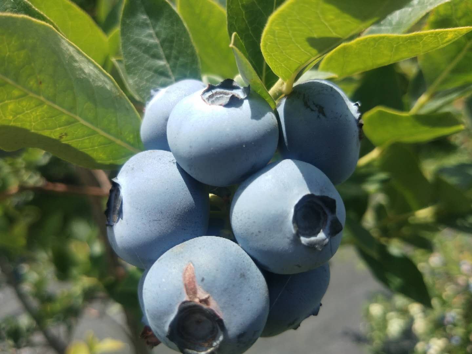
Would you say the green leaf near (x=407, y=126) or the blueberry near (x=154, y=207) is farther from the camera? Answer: The green leaf.
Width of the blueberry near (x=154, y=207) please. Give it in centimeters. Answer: Approximately 1.6 cm.
